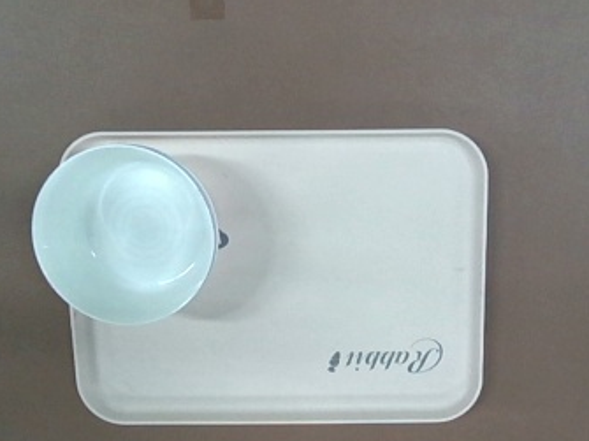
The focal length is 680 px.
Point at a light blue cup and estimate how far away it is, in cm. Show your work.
Position in the image: (123, 220)
Endpoints: (58, 168), (190, 299)
Size in the image = sqrt((190 - 58)^2 + (299 - 168)^2) = 186 px
True size: about 12.0 cm
Depth = focal length * true size / size in the image = 680 * 12.0 / 186 = 43.9 cm
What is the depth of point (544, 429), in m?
0.532
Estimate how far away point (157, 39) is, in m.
0.475
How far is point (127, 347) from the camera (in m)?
0.515
